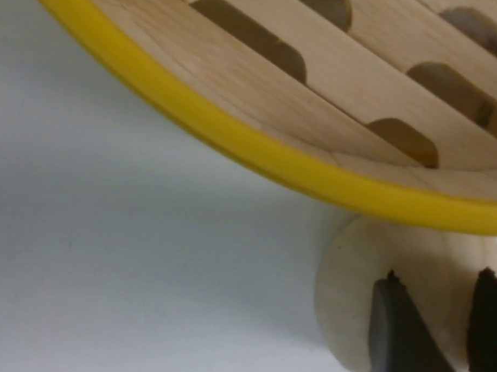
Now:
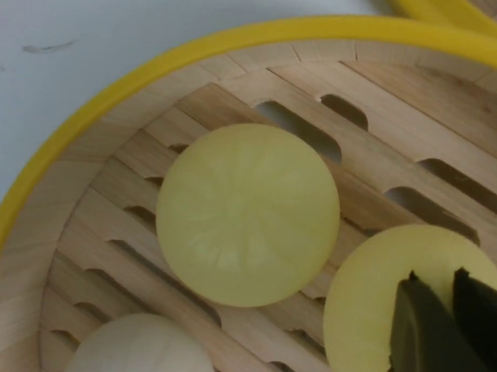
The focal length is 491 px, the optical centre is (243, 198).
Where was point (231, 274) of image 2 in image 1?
out of view
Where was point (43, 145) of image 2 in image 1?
out of view
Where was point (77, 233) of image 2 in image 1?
out of view
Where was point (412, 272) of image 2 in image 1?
moved
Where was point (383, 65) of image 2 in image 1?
out of view
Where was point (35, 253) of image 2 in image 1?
out of view
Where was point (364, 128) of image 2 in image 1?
out of view
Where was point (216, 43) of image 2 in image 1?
out of view
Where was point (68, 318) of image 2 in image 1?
out of view
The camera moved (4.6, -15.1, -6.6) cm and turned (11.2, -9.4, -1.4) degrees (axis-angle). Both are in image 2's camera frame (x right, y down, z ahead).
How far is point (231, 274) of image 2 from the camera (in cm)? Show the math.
Match in image 1: out of view, so can't triangulate
Depth ≈ 14.3 cm
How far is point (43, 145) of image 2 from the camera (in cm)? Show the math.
Match in image 1: out of view, so can't triangulate
Depth ≈ 14.6 cm
